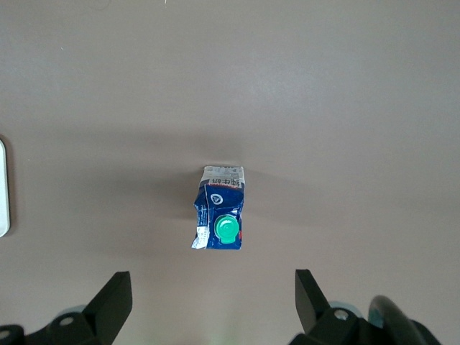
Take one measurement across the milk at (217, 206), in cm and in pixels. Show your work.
True size: about 6.4 cm
Opposite edges: (194, 206), (242, 208)
Size in pixels = sqrt((242 - 194)^2 + (208 - 206)^2) = 48 px
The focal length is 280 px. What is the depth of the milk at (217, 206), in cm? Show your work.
Depth = focal length * true size / size in pixels = 280 * 6.4 / 48 = 37.3 cm
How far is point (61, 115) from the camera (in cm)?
52.3
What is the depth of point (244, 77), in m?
0.508
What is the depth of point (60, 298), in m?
0.616
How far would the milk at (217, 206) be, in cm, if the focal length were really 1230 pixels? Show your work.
Depth = focal length * true size / size in pixels = 1230 * 6.4 / 48 = 164.0 cm
